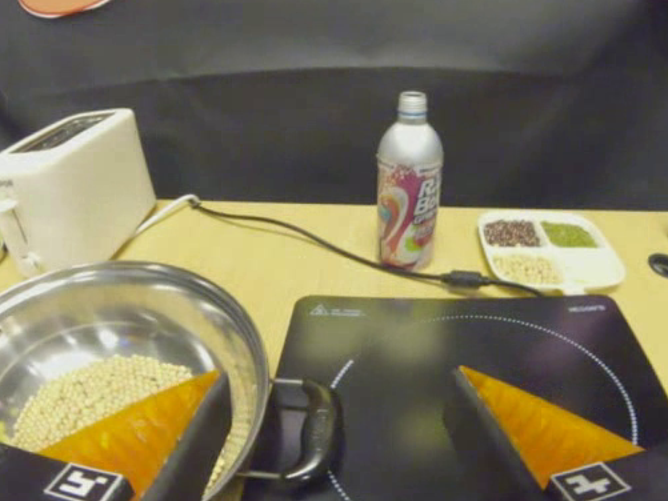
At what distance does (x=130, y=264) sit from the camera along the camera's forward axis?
1.105 feet

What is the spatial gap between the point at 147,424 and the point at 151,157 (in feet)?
2.107

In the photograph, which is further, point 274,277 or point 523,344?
point 274,277

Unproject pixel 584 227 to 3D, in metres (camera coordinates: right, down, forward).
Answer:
(0.322, -0.027, 0.482)

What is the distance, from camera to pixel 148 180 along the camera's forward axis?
54.8cm

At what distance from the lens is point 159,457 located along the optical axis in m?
0.094

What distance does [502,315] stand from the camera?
0.321 m

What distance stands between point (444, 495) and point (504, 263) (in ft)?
0.996

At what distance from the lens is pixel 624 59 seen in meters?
0.499

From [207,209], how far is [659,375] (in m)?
0.570

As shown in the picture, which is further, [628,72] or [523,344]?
[628,72]

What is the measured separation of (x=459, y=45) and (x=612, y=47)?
0.263 meters

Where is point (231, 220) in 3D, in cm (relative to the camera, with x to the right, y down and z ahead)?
(-13.5, -4.3, 55.2)

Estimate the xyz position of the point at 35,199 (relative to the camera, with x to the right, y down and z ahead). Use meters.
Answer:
(-0.293, -0.050, 0.342)

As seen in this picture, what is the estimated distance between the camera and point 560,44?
51.4cm

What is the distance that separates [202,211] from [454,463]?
19.08 inches

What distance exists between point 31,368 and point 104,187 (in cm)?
25.2

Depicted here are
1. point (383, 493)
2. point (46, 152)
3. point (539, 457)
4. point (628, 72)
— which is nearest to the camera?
point (539, 457)

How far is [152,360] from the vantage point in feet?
1.046

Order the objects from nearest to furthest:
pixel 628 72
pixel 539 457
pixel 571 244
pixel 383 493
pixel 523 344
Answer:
pixel 539 457 < pixel 383 493 < pixel 523 344 < pixel 571 244 < pixel 628 72

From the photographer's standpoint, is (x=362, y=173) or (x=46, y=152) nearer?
(x=46, y=152)

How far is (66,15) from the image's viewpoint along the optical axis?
487 millimetres

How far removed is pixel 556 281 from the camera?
15.70 inches
